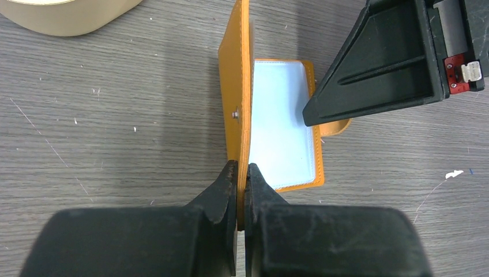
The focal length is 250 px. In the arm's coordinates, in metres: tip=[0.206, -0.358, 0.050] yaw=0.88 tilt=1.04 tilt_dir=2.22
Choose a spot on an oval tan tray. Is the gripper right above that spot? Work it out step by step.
Oval tan tray: at (55, 17)
Spot straight below the gripper: (223, 170)
Gap right in the picture: about -0.101 m
Gap up in the picture: about 0.078 m
Picture right, in the arm's axes = (cos(yaw), sin(yaw)) = (cos(0.88), sin(0.88)) = (0.637, 0.771)
Picture up, in the arm's axes = (-sin(yaw), cos(yaw)) = (-0.771, 0.637)
Move = gap right * picture right + gap up * picture up = -0.101 * (0.637, 0.771) + 0.078 * (-0.771, 0.637) = (-0.124, -0.028) m
Goal = tip + move = (0.206, -0.358) + (-0.124, -0.028) = (0.082, -0.386) m
Length of the move = sqrt((-0.124)^2 + (-0.028)^2) = 0.127 m
Lined up (within 0.02 m)? 0.127 >= 0.02, so no
